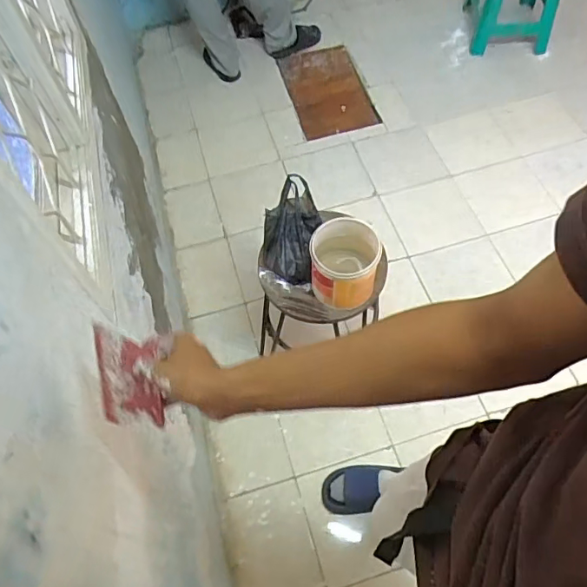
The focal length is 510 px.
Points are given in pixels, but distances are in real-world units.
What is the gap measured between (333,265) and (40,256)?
64.9cm

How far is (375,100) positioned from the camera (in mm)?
2226

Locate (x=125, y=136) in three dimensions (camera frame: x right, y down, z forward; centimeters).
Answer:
(-54.2, -50.5, 165.5)

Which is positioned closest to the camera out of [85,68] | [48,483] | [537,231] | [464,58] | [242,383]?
[242,383]

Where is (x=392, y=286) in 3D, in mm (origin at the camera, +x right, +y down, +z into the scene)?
(329, -22, 1714)

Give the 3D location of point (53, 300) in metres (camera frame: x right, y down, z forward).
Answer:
(-0.322, 0.009, 0.688)

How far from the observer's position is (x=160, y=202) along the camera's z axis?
1.90 m

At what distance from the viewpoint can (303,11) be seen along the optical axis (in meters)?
2.49

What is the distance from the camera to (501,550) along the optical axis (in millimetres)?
372

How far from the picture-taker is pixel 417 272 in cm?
174.6

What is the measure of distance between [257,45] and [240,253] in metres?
1.19

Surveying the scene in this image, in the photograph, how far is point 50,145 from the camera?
1.04 metres

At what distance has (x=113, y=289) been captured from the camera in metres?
1.00

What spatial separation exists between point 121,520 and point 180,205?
56.32 inches

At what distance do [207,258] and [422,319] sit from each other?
148.8cm

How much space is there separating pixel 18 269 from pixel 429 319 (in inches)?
19.05

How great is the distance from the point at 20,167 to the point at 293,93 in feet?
5.37

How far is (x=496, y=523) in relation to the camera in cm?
38.5

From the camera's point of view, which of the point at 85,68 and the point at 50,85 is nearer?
the point at 50,85

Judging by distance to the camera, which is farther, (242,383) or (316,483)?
(316,483)

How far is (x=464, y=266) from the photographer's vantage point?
5.719 feet

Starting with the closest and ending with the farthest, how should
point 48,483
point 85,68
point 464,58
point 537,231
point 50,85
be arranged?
point 48,483
point 50,85
point 85,68
point 537,231
point 464,58

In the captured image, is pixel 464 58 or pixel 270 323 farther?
pixel 464 58
